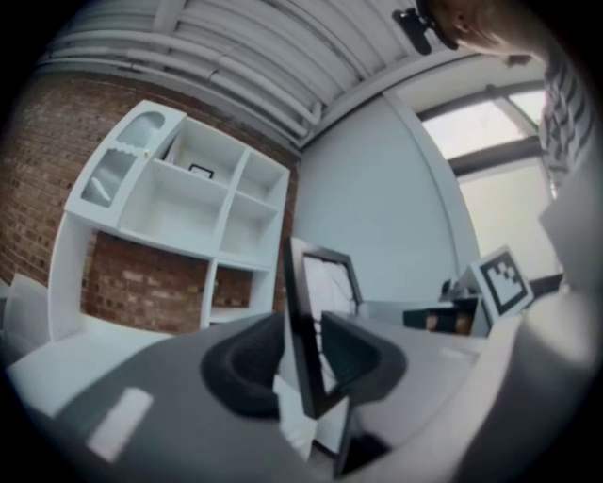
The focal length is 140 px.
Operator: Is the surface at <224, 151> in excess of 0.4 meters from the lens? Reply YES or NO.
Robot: YES
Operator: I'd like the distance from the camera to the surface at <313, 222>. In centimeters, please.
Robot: 108.7 centimeters
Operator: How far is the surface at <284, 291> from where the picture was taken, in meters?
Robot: 1.075 meters
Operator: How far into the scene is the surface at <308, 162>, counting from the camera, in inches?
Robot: 54.9 inches
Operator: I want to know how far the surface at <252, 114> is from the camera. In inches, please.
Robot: 39.2 inches
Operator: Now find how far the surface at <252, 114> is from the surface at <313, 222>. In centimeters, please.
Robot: 113.9 centimeters
